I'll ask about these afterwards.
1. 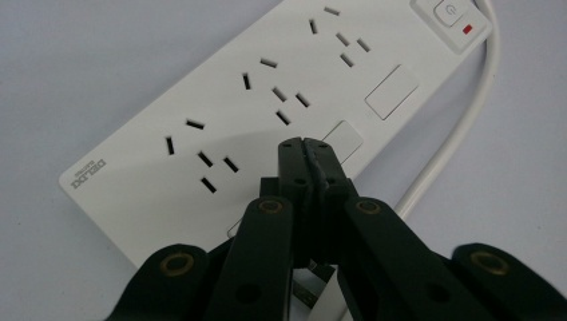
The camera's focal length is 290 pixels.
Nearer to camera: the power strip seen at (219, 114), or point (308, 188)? Point (308, 188)
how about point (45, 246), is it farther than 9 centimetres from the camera Yes
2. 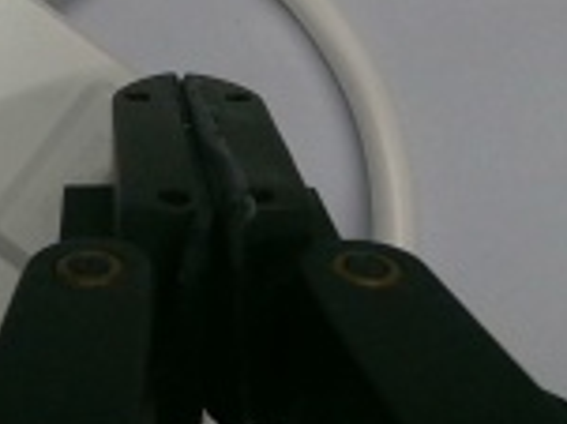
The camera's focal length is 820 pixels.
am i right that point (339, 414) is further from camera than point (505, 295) No
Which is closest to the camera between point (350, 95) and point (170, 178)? Point (170, 178)
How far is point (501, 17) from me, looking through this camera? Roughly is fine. Approx. 17 centimetres
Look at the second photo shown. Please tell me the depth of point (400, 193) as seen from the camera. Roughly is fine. Approx. 15 centimetres
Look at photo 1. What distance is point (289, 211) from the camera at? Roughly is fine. Approx. 7 centimetres
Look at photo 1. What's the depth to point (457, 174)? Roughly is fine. Approx. 17 centimetres
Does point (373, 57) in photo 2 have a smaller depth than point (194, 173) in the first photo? No
